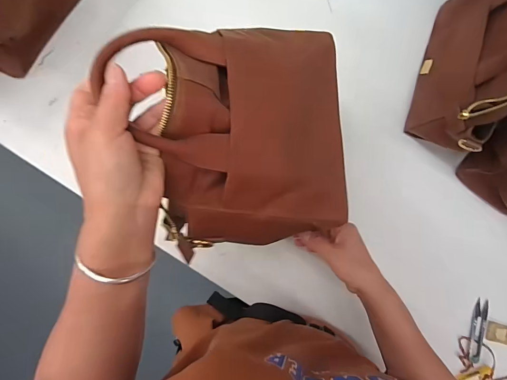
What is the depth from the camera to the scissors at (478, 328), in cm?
55.1
